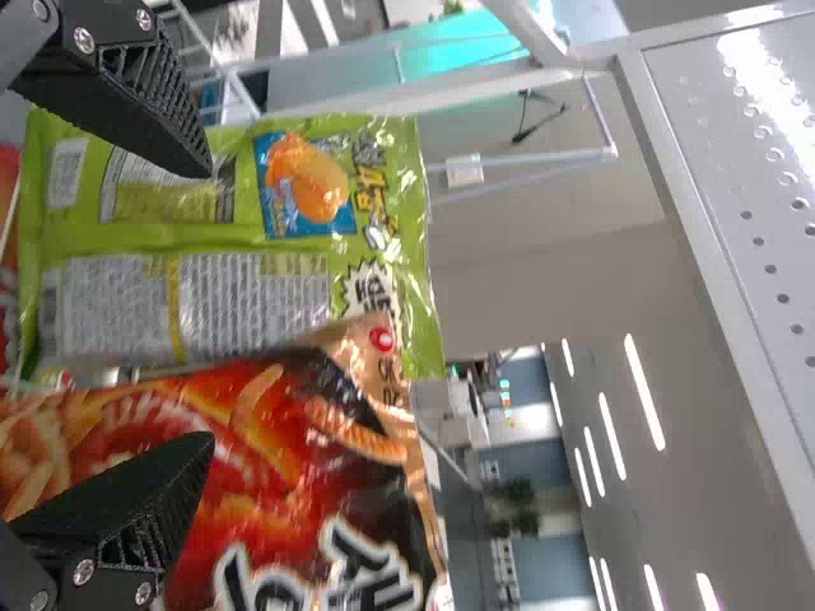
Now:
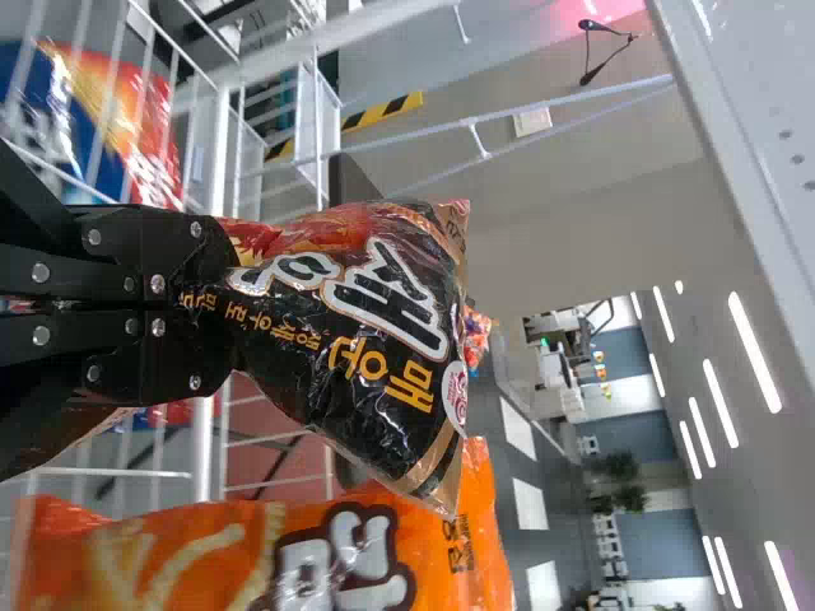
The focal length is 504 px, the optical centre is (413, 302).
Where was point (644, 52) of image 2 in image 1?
[575, 124]
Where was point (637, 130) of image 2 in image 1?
[565, 196]
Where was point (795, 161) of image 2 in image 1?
out of view
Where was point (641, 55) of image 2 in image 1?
[571, 126]
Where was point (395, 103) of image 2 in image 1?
hidden
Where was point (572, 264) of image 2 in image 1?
[494, 316]
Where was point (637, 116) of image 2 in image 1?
[565, 183]
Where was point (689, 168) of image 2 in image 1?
[610, 239]
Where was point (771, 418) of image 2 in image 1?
[656, 456]
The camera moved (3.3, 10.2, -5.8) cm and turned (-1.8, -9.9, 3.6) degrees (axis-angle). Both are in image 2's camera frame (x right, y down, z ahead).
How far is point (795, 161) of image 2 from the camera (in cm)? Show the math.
Same point in image 1: out of view, so can't triangulate
Depth by eye ≈ 24.7 cm
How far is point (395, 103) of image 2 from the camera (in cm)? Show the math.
Same point in image 1: hidden, so can't triangulate
Depth by eye ≈ 198.7 cm
